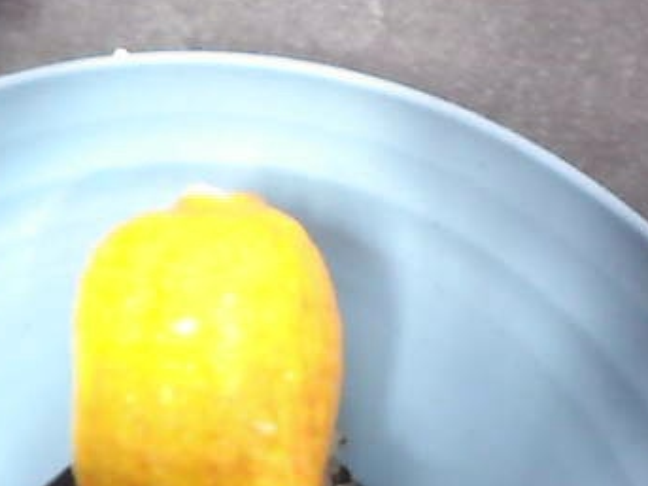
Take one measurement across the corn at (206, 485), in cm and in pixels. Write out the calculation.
Real span ≈ 3.3 cm
Opposite edges: (76, 485), (324, 485)
Span in pixels = 324 - 76 = 248 px
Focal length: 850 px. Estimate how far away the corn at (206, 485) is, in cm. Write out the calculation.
Depth = focal length × real span / span in pixels = 850 × 3.3 / 248 = 11.3 cm
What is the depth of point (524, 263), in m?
0.136
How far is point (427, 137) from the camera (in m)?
0.135
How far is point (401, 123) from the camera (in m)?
0.136
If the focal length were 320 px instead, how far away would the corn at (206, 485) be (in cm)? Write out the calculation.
Depth = focal length × real span / span in pixels = 320 × 3.3 / 248 = 4.3 cm
